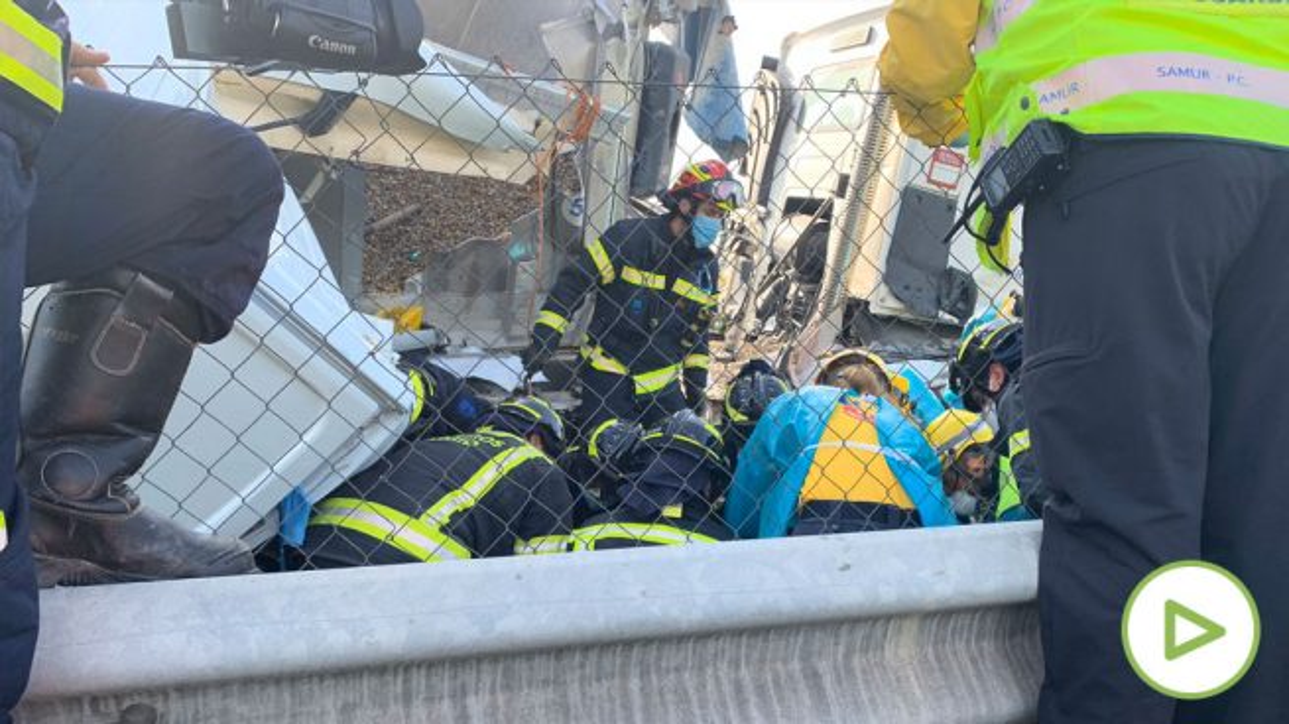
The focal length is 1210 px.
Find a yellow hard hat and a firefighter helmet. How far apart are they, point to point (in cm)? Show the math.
Yellow hard hat: pixel (857, 359), depth ≈ 305.5 cm
Firefighter helmet: pixel (984, 355), depth ≈ 294.5 cm
Gap in the image plane ≈ 29.3 cm
Depth gap = 305.5 - 294.5 = 11.0 cm
Total distance = √(gap in the image plane² + depth gap²) = √(29.3² + 11.0²) = 31.3 cm
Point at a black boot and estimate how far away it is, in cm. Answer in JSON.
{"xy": [109, 431], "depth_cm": 144.9}
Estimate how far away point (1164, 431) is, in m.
1.504
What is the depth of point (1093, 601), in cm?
151.5
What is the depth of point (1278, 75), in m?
1.543
